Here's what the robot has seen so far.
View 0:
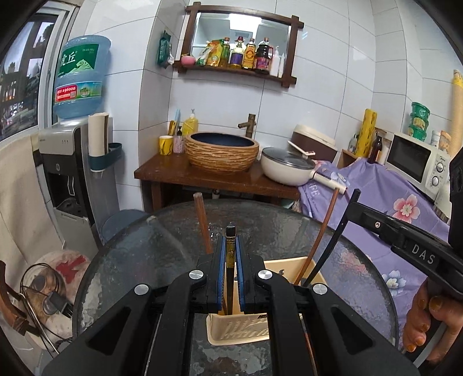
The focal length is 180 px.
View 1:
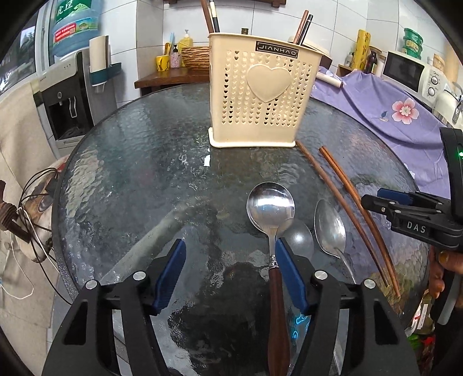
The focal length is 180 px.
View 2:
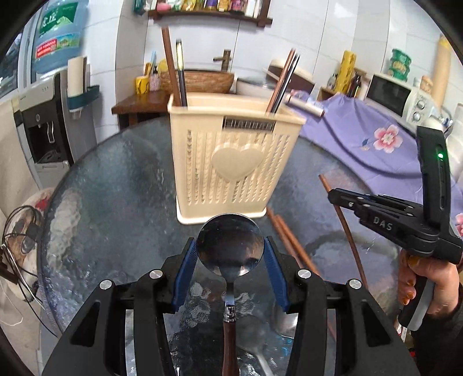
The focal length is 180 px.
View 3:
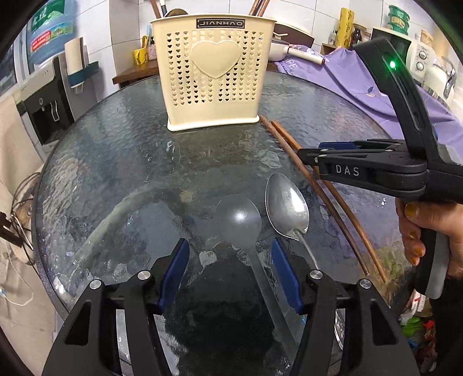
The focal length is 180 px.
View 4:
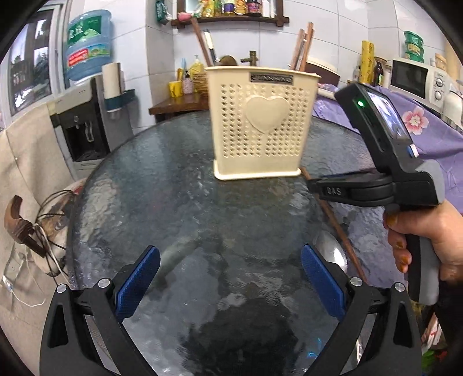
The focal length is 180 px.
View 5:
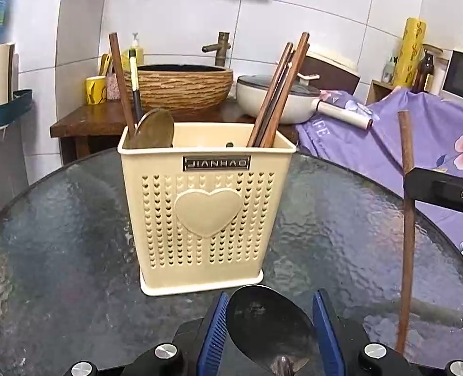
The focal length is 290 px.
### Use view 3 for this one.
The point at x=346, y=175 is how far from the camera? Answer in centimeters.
around 9.9cm

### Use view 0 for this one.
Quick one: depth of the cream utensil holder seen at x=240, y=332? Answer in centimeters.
around 18.4cm

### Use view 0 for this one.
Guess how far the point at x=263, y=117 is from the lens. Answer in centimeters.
around 107.2cm

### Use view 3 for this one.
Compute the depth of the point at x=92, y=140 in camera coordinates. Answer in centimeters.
around 22.3cm

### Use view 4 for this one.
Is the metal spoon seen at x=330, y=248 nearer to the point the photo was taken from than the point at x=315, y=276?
no

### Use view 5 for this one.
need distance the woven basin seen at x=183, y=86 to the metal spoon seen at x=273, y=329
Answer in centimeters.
around 81.0cm

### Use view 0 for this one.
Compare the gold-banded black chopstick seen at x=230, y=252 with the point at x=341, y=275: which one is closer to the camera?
the gold-banded black chopstick seen at x=230, y=252

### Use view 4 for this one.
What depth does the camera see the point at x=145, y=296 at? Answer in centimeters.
around 12.9cm

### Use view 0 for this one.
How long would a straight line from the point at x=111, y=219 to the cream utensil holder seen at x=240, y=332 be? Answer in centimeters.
around 89.3cm

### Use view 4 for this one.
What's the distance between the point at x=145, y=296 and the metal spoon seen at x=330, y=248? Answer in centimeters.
around 17.3cm

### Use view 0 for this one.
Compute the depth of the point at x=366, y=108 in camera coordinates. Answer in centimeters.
around 97.4cm

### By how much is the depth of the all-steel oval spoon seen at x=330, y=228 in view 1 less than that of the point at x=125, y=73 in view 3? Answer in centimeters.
45.6cm

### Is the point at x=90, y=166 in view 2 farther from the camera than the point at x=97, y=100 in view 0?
no

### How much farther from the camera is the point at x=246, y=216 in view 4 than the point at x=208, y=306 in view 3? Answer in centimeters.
10.4cm

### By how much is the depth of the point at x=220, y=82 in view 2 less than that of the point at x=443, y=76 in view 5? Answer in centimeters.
19.0cm

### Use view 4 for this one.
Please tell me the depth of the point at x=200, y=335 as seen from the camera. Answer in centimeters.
around 10.6cm

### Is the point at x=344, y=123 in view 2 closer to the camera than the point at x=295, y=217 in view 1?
no

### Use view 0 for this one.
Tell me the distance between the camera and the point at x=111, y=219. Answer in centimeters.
around 79.1cm

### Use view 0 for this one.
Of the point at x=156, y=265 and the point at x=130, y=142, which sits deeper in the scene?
the point at x=130, y=142

